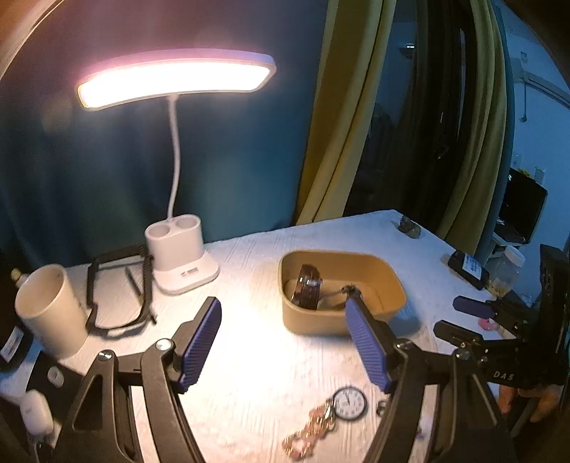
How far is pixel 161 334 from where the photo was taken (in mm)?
225

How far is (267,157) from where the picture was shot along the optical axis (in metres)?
0.374

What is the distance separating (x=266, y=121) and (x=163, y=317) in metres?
0.343

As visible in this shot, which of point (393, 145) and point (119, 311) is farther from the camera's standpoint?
point (393, 145)

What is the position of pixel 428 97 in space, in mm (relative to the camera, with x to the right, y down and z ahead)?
(750, -749, 744)

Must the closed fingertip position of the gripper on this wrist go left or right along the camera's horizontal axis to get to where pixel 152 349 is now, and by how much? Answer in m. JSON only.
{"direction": "left", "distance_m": 0.049}

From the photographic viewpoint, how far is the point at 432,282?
359 mm

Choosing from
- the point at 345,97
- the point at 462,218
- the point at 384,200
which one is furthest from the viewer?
the point at 384,200

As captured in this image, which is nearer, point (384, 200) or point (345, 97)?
point (345, 97)

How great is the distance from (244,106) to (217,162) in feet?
0.339

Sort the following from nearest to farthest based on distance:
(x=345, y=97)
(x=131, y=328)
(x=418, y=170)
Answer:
1. (x=131, y=328)
2. (x=345, y=97)
3. (x=418, y=170)

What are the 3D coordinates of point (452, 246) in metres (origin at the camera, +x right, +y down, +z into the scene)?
(0.865, 0.017, 0.863)

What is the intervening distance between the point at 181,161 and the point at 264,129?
150 mm

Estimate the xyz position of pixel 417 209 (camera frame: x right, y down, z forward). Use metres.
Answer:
(0.703, -0.174, 0.975)

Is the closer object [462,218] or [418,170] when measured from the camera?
[462,218]

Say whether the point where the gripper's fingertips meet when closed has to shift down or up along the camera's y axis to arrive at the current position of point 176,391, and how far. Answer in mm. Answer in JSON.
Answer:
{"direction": "down", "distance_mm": 17}

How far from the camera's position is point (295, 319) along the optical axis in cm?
23.9

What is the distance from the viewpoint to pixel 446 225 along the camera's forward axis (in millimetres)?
867

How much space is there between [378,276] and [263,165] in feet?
0.900

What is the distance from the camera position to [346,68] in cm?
29.0

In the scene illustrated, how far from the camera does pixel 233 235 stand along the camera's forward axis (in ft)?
1.405

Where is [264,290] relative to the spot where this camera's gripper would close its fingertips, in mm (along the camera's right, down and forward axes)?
(-26, 36, 191)

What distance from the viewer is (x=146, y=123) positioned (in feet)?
0.803

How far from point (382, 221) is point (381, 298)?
0.322 m

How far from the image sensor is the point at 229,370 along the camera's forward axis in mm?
205

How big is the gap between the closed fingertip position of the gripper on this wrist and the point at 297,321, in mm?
122

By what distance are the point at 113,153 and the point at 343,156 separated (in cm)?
41.7
